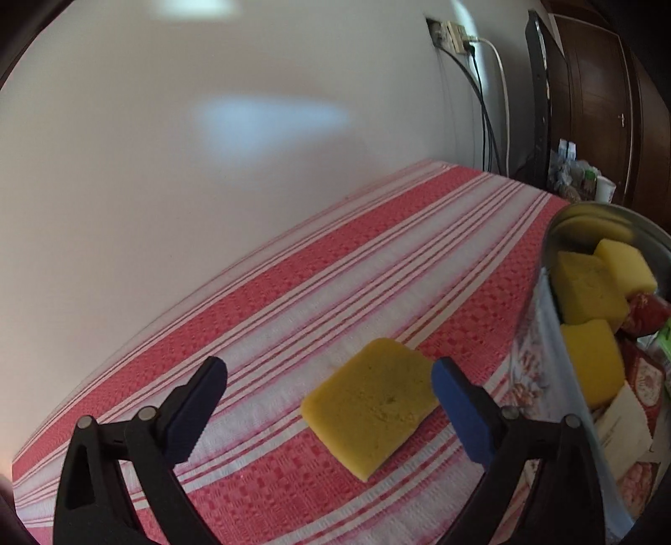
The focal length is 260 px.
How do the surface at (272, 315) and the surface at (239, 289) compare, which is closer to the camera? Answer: surface at (272, 315)
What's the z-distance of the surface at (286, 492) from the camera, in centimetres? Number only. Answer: 10.9
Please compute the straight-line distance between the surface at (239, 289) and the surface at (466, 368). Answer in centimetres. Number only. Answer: 21.6
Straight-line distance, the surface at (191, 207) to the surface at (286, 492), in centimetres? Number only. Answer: 26.6
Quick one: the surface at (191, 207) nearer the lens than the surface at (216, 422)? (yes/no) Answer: No
